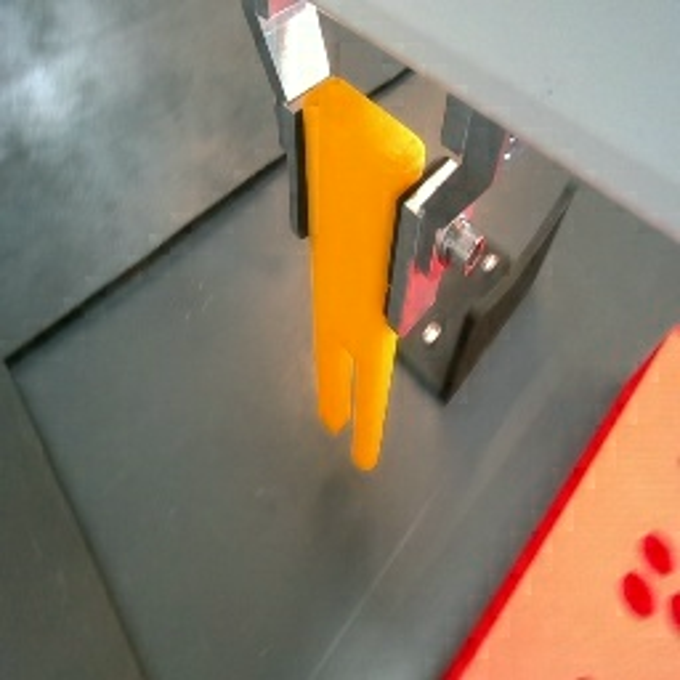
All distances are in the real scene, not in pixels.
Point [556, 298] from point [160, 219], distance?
321 mm
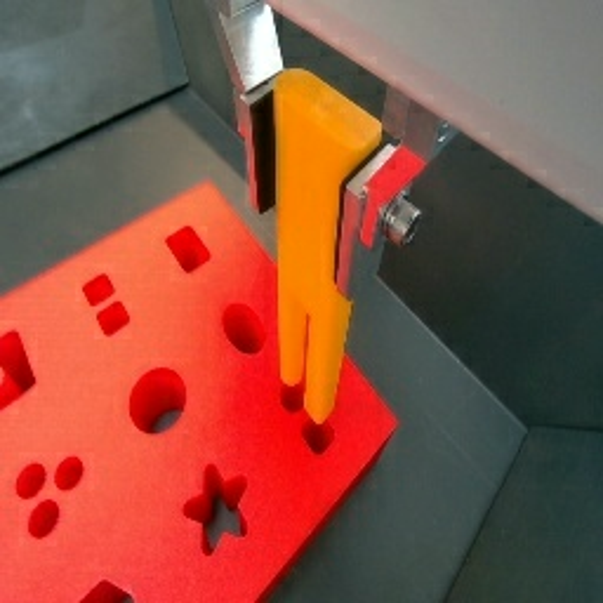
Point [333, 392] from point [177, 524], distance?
104 mm
